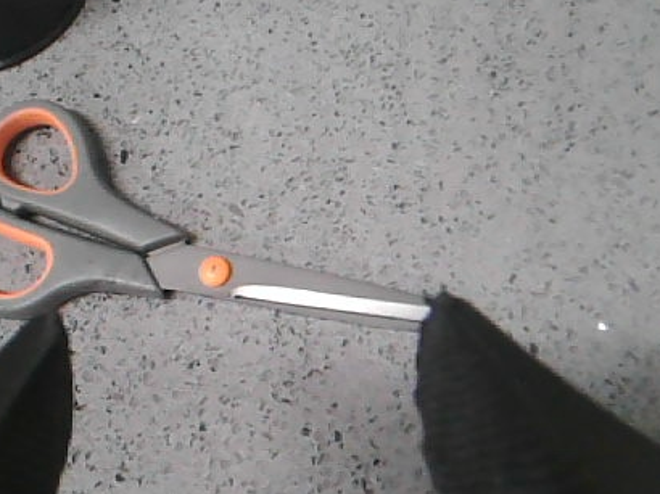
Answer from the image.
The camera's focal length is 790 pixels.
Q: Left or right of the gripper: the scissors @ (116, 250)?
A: Confirmed: left.
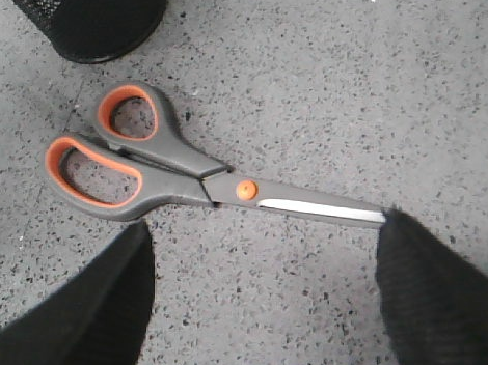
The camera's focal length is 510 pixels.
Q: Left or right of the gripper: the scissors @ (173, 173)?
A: Confirmed: left.
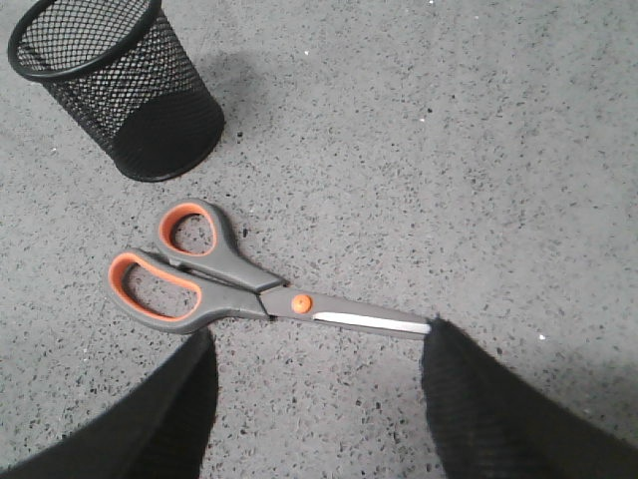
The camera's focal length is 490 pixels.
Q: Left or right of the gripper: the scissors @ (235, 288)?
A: Confirmed: left.
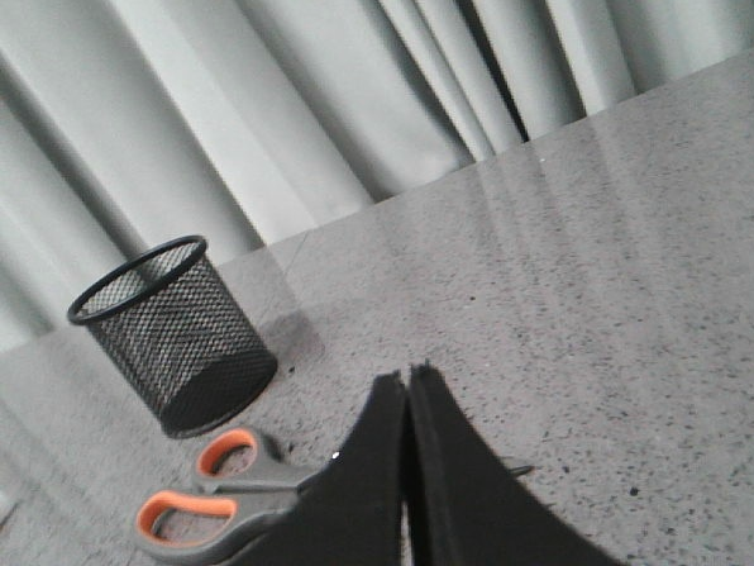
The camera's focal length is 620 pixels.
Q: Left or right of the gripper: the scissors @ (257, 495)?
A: Confirmed: left.
